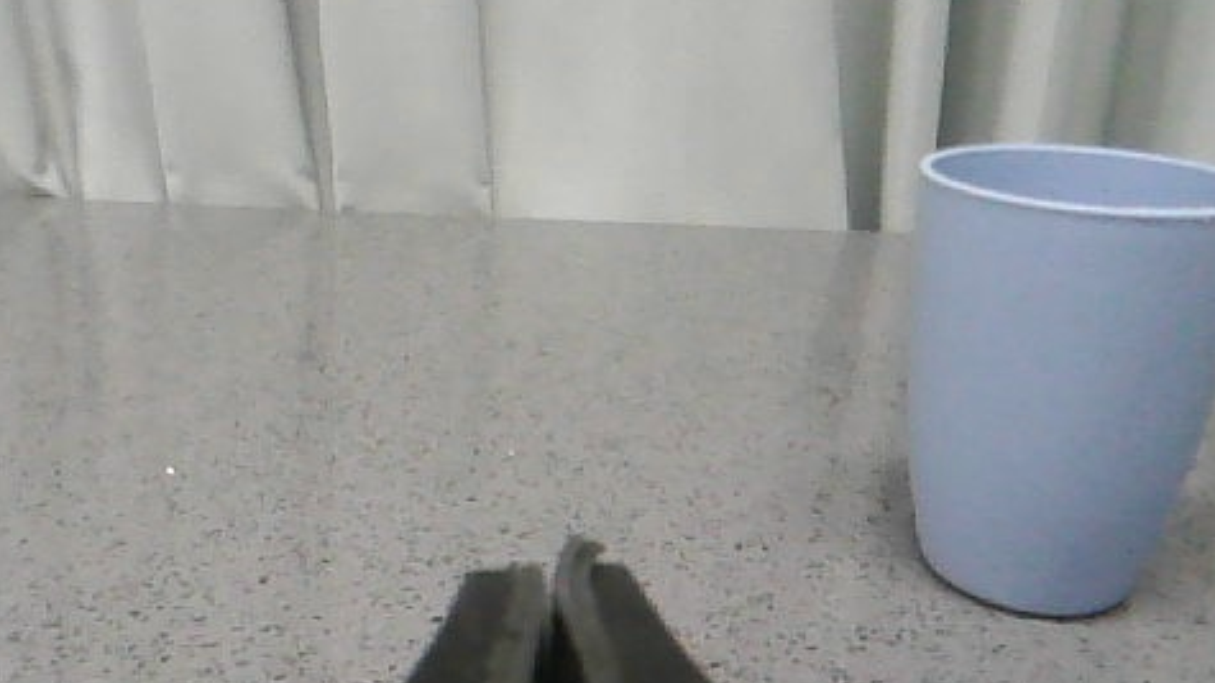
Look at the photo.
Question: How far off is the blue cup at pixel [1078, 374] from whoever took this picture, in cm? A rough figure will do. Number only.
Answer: 28

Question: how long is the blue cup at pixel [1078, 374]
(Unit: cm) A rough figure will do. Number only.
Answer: 12

